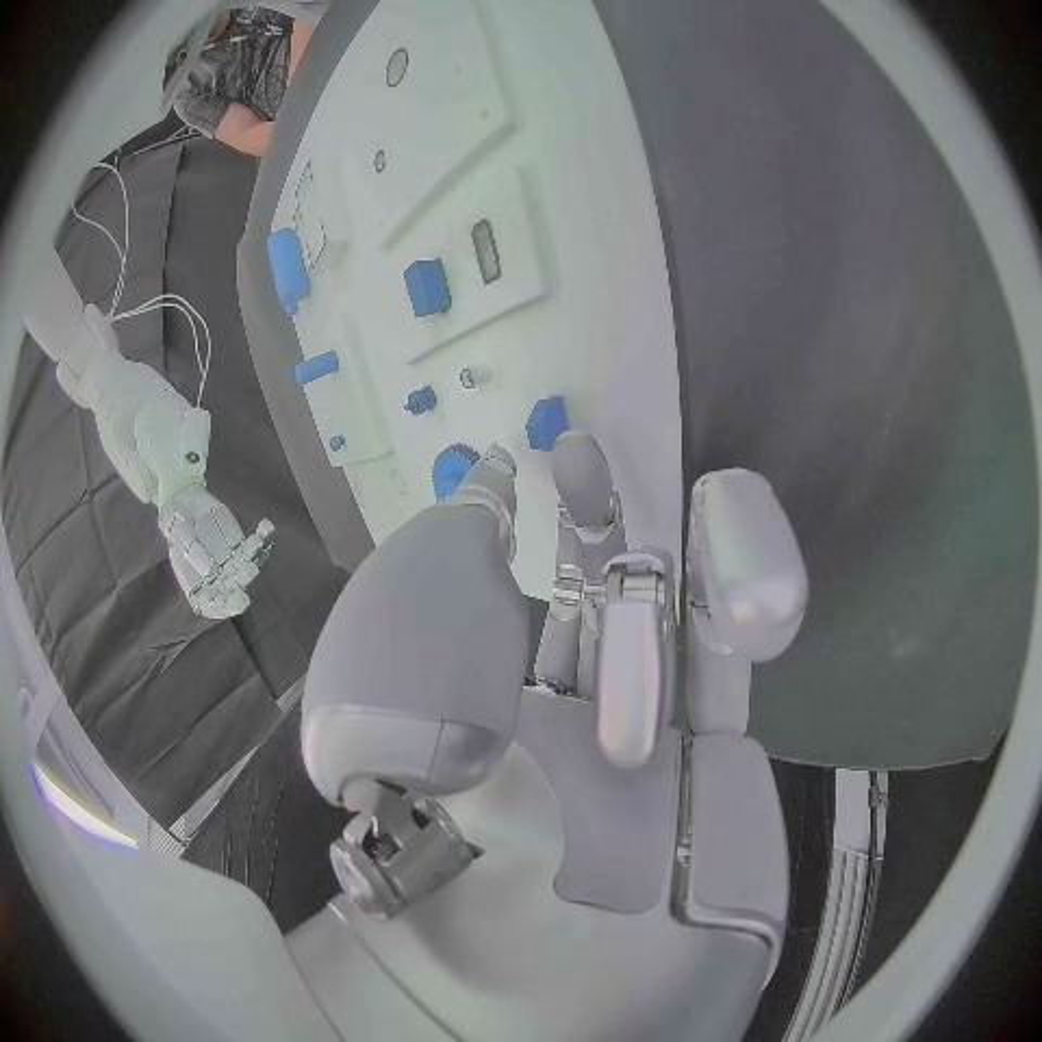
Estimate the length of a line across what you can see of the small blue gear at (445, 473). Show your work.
True size ≈ 3.8 cm
Edge pixels: (434, 490), (466, 446)
Size in the image = sqrt((466 - 434)^2 + (490 - 446)^2) = 54 px
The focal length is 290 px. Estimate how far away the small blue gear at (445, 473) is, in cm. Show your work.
Depth = focal length * true size / size in the image = 290 * 3.8 / 54 = 20.4 cm
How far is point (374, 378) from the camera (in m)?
0.219
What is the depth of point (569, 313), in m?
0.119
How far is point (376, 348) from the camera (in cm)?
20.0
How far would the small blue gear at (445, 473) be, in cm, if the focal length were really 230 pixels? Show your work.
Depth = focal length * true size / size in the image = 230 * 3.8 / 54 = 16.2 cm
